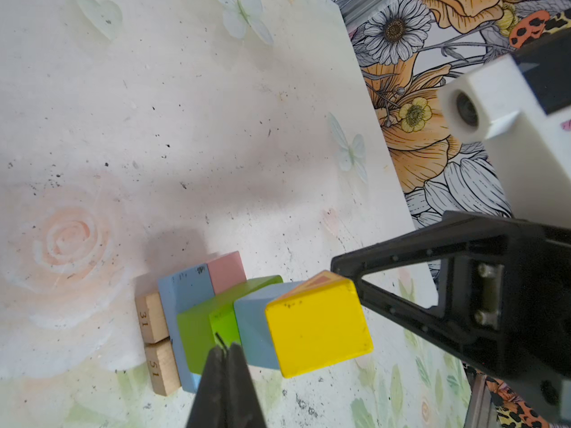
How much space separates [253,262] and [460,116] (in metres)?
0.17

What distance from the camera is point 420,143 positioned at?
0.67 meters

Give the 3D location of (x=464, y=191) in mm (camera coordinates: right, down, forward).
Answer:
(328, -43, 651)

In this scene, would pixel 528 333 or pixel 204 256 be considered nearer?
pixel 528 333

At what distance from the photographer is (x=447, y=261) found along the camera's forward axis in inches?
7.27

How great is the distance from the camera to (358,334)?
0.431 ft

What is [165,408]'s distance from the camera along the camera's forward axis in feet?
0.57

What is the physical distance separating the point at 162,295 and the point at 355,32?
71.2 cm

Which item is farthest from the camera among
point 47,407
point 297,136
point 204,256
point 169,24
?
point 297,136

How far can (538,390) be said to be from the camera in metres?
0.15

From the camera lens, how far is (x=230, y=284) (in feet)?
0.65

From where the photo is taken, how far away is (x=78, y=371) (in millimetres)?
143

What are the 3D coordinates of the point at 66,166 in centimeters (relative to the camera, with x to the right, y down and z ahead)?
(-12.7, -2.6, 15.5)

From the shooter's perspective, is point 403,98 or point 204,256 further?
point 403,98

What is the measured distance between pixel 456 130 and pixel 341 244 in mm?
217

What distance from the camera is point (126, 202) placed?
180mm

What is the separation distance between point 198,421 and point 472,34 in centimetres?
71.7

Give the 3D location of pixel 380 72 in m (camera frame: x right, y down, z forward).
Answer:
(0.197, -0.285, 0.684)

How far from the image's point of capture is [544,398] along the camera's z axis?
0.471 feet

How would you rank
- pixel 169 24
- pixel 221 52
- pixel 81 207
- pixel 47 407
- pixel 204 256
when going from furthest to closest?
pixel 221 52
pixel 169 24
pixel 204 256
pixel 81 207
pixel 47 407

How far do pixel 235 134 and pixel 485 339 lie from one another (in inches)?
8.52

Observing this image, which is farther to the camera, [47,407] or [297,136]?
[297,136]

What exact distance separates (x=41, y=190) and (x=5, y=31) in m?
0.09
